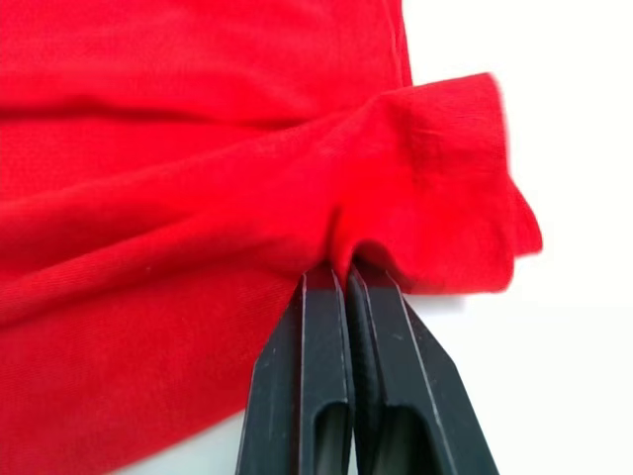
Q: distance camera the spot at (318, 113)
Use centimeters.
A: approx. 10.4 centimeters
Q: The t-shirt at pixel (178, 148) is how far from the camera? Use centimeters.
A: approx. 9.9 centimeters
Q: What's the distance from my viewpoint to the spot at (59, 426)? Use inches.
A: approx. 3.4 inches
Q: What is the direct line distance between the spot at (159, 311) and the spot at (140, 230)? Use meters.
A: approx. 0.020 meters
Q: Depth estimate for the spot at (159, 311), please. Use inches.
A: approx. 3.6 inches
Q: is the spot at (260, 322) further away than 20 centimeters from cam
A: no
